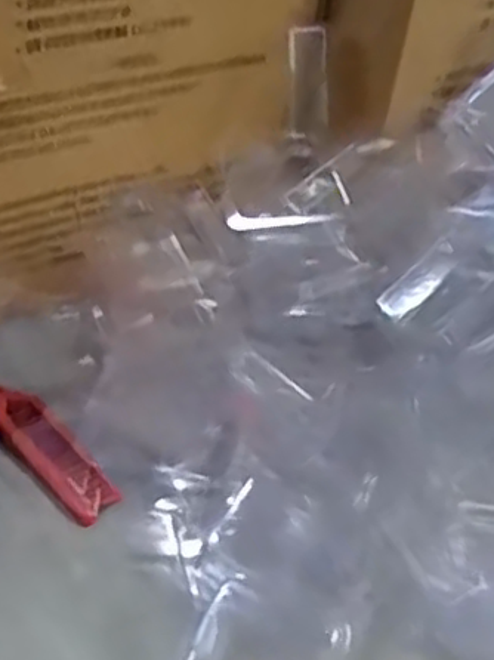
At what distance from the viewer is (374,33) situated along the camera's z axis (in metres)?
0.614

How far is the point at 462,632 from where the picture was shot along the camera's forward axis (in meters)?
0.460

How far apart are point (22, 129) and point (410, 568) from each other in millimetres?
331

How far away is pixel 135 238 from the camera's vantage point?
62.9cm

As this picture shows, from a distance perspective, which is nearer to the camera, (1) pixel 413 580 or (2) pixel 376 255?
(1) pixel 413 580

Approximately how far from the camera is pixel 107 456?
49.2 cm

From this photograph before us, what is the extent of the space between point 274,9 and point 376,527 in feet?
1.097

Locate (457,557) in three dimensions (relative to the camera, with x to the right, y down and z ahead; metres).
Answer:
(0.105, 0.115, 0.483)

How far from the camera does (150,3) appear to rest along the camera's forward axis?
0.546 meters

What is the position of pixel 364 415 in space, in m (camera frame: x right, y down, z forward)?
(0.063, 0.046, 0.513)

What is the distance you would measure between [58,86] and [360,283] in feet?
0.723

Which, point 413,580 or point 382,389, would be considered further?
point 382,389

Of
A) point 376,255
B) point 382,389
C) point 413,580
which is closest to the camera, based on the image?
point 413,580

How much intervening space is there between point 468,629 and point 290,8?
392 mm

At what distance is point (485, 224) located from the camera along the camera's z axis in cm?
57.9

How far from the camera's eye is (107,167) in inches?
23.30

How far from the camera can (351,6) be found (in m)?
0.621

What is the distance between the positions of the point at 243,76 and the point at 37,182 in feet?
0.518

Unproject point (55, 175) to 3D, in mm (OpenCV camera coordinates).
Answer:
(-122, -99, 574)

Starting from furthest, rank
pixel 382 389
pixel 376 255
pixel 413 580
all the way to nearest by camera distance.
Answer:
pixel 376 255
pixel 382 389
pixel 413 580

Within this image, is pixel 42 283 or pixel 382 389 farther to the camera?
pixel 42 283

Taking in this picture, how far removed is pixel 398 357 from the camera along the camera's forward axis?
0.536 metres

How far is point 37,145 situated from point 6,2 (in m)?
0.094
